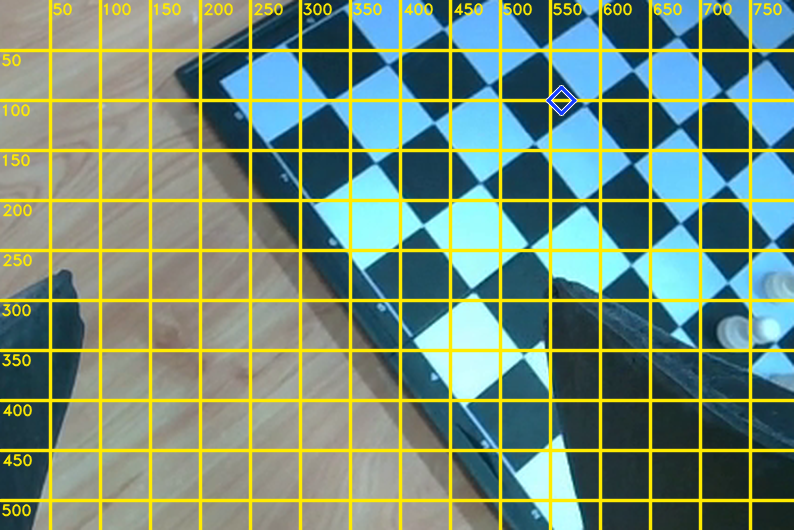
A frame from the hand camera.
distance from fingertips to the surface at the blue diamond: 28.2 centimeters
